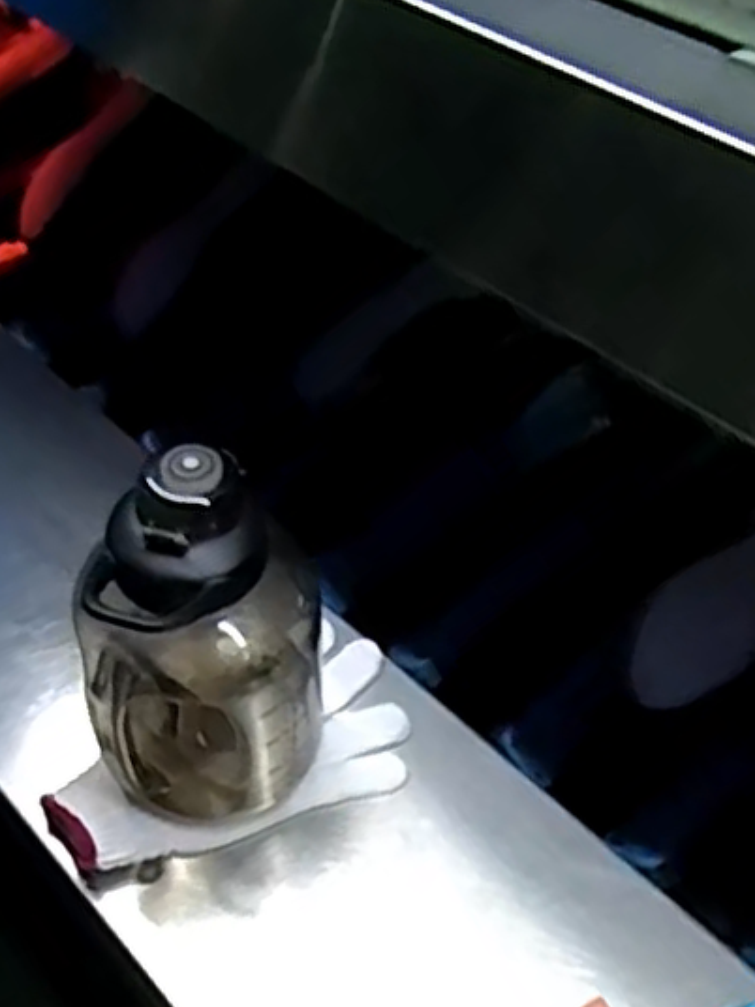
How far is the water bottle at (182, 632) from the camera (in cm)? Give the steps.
Edges: (172, 447), (228, 823)
Physical span ≈ 19.9 cm
Span in pixels = √((228 − 172)² + (823 − 447)²) = 380 px
Focal length ≈ 1140 px
Distance = focal length × physical span ÷ span in pixels = 1140 × 19.9 ÷ 380 = 59.7 cm
